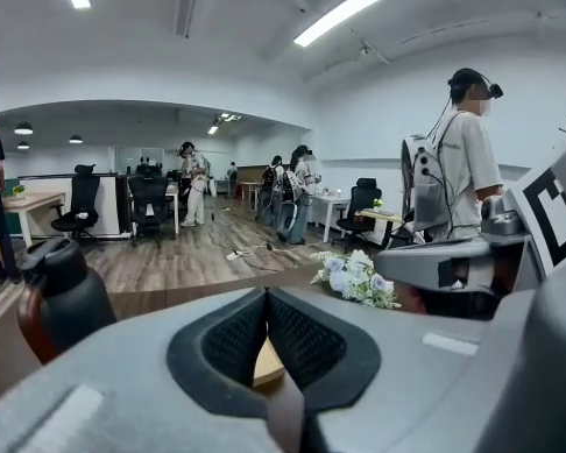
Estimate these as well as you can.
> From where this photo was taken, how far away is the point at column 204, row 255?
2.03 m
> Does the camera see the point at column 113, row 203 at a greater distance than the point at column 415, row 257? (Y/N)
Y
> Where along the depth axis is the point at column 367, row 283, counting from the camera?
0.45 m
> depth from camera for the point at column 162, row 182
1.81 m
